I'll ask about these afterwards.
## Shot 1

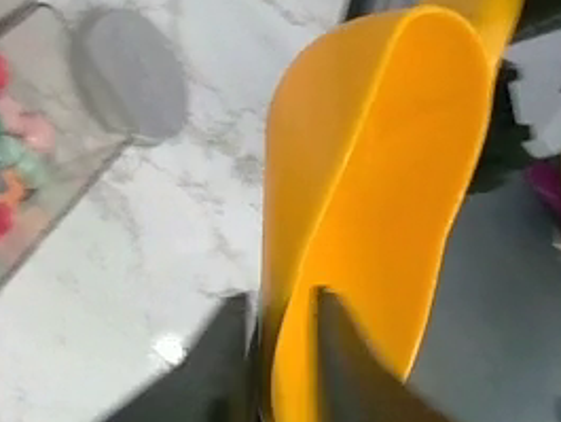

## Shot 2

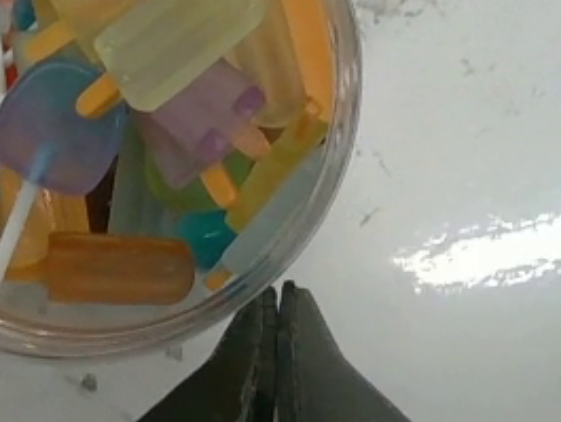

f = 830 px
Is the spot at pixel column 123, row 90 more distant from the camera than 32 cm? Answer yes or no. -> No
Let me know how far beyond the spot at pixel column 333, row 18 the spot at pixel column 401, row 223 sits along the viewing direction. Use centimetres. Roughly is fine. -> ~7 cm
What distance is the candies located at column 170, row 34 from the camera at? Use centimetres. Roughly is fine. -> ~13 cm
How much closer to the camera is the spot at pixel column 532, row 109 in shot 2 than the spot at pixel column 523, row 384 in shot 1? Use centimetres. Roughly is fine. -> 67 cm
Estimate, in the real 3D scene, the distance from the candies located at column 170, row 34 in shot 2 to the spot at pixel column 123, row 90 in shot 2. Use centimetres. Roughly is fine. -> ~1 cm
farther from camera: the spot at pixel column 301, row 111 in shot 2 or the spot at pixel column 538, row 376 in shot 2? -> The spot at pixel column 538, row 376 in shot 2
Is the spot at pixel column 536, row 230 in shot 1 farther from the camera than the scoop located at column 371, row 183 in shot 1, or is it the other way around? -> The spot at pixel column 536, row 230 in shot 1
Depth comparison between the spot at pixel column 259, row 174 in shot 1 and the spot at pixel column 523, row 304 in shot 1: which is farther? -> The spot at pixel column 523, row 304 in shot 1
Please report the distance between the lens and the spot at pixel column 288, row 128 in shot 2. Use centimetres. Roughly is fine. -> ~15 cm
